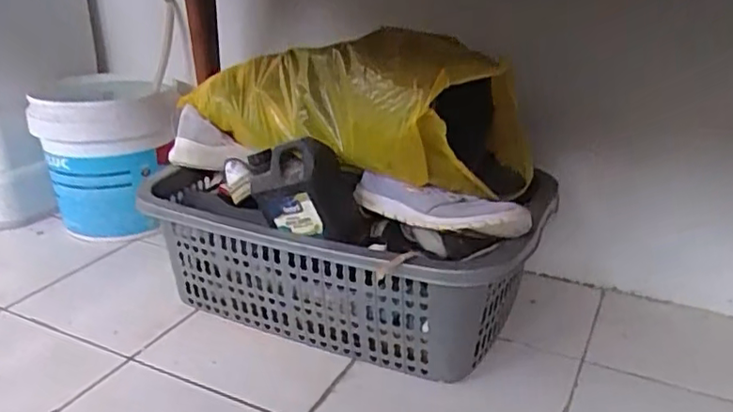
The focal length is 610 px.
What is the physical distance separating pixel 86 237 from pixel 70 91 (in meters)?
0.294

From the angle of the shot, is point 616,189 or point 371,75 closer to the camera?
point 371,75

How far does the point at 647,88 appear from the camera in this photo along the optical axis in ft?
2.554

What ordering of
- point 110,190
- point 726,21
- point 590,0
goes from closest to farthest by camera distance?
point 590,0 → point 726,21 → point 110,190

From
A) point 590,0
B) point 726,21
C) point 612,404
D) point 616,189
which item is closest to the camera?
point 590,0

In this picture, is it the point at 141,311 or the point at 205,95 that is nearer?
the point at 205,95

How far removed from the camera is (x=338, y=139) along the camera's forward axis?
2.615ft

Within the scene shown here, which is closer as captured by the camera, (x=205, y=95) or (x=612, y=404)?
(x=612, y=404)

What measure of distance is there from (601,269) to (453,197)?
421mm

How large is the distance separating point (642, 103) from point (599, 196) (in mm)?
201

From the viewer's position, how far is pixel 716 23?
68.1cm

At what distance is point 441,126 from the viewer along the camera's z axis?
68.3 centimetres

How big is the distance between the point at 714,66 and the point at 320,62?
494mm

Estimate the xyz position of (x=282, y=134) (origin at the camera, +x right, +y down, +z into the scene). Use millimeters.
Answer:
(-120, -103, 873)

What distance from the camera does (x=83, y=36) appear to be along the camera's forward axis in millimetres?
1304

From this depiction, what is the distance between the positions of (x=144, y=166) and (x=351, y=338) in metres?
0.570

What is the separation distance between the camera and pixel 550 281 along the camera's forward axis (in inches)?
41.96

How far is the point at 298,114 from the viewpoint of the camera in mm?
830

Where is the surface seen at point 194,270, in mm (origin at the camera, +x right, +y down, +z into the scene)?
(-270, 101, 956)

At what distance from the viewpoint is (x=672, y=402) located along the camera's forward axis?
79.7 centimetres

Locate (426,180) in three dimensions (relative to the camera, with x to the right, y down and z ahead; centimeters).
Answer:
(7.7, -3.3, 78.9)

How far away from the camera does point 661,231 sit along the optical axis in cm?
98.3

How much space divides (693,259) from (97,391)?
93.4 centimetres
